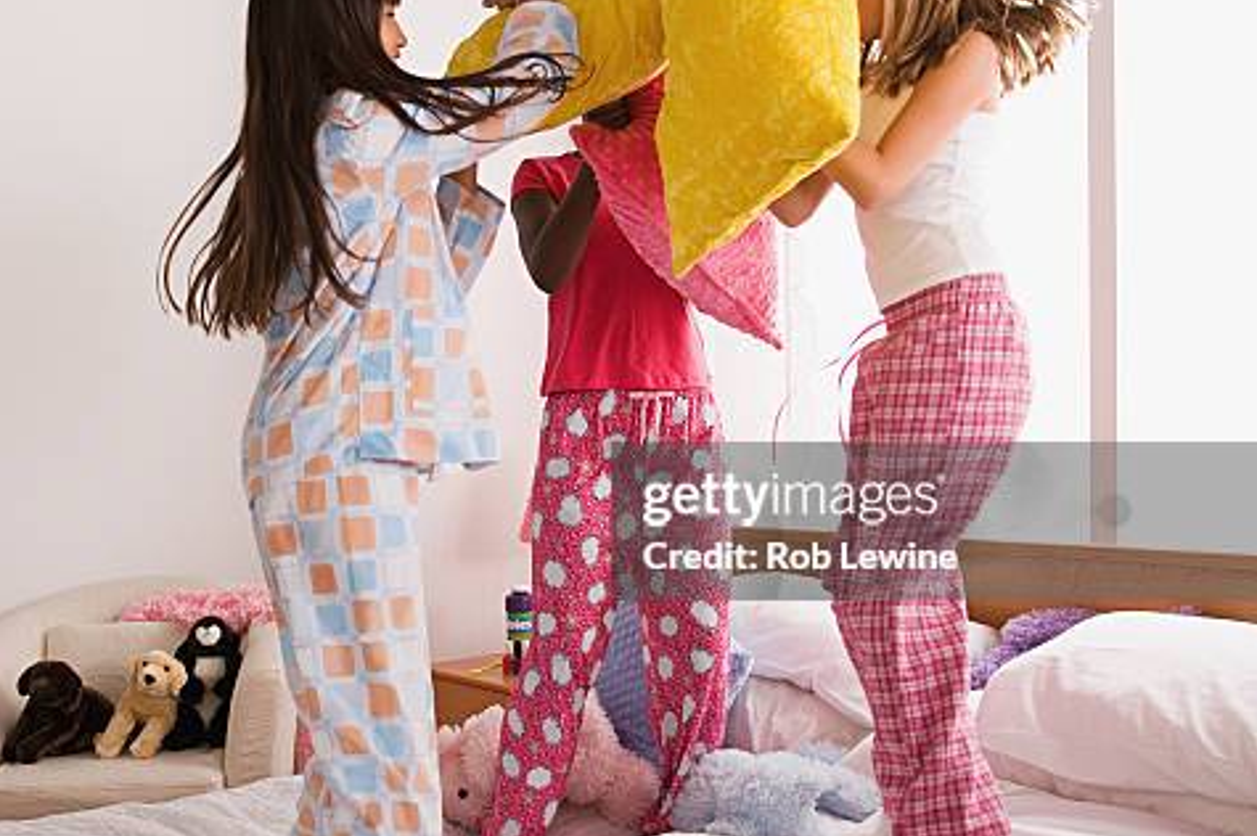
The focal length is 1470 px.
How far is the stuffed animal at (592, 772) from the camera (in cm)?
212.9
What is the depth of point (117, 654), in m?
3.012
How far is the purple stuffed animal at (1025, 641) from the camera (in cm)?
226.0
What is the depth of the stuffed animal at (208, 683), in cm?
286.7
